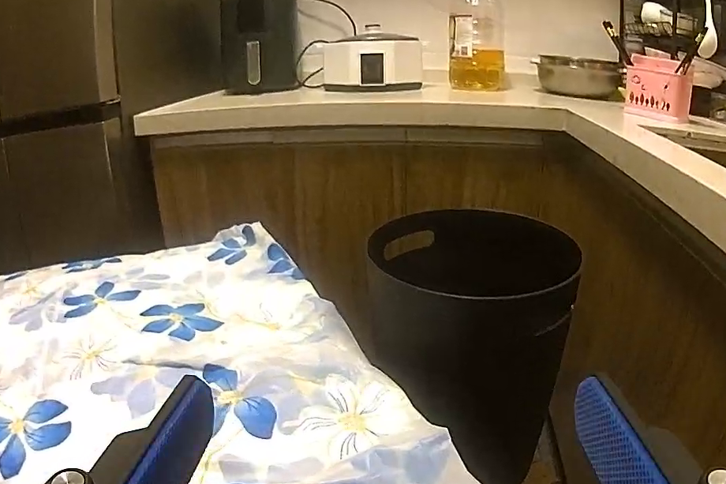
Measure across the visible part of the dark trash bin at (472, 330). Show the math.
Actual span ≈ 19.3 cm
Opposite edges: (373, 328), (559, 368)
Span in the image = √((559 − 373)² + (368 − 328)²) = 190 px
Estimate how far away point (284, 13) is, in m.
1.26
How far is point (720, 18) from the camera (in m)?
0.96
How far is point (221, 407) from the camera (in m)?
0.37
